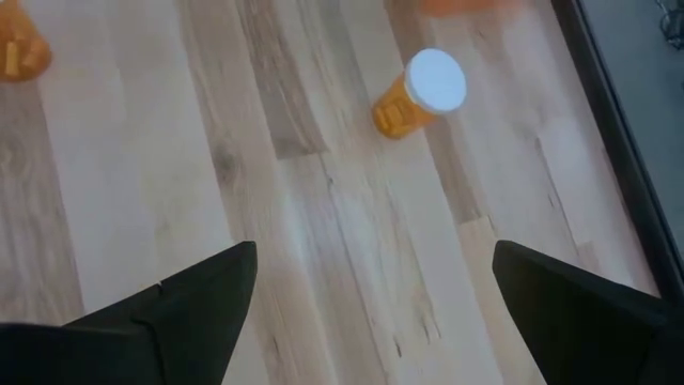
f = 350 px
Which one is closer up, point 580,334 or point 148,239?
point 580,334
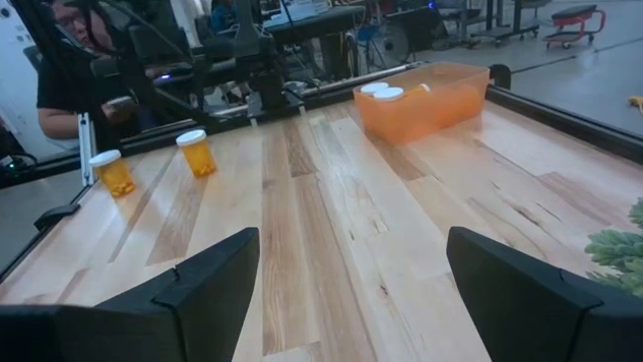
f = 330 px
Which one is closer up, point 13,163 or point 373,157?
point 373,157
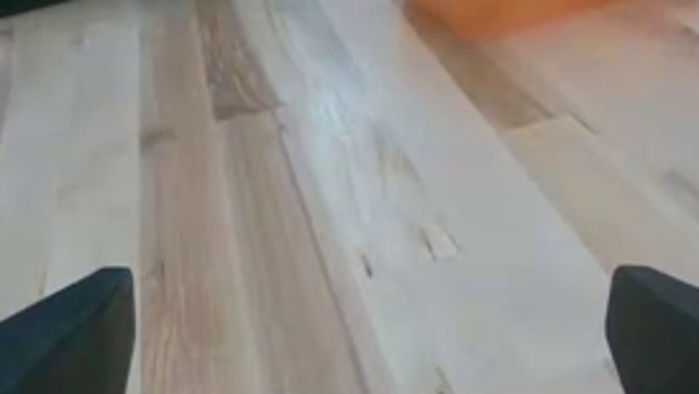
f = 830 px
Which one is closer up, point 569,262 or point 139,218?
point 569,262
